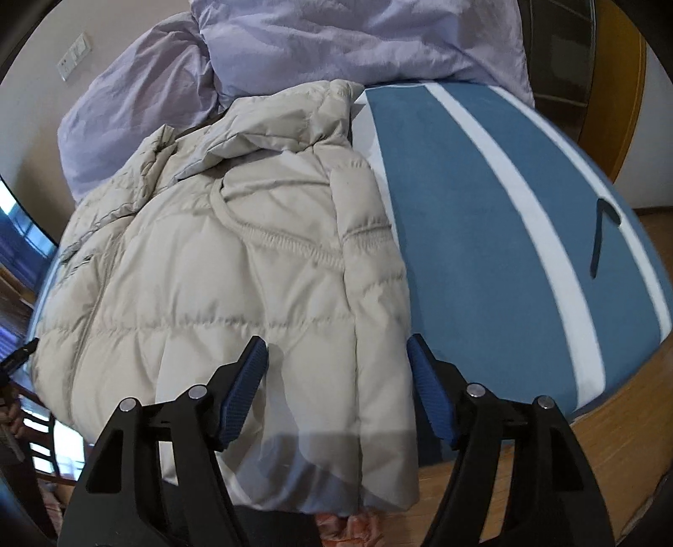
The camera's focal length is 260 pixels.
1. For the surface at (x=502, y=221) and the beige puffer jacket at (x=231, y=274), whose distance to the camera is larger?
surface at (x=502, y=221)
2. For the surface at (x=182, y=333) and the surface at (x=223, y=222), whose distance to the camera is larger?
surface at (x=223, y=222)
3. For the surface at (x=331, y=303) and the surface at (x=402, y=106), whose distance to the camera is larger?
surface at (x=402, y=106)
4. For the surface at (x=172, y=297) and the surface at (x=503, y=167), whose distance to the camera is larger?
surface at (x=503, y=167)
5. How far apart are the beige puffer jacket at (x=231, y=274) and the surface at (x=502, y=221) in real space, point to point? Use cm. A rough figure will do.
19
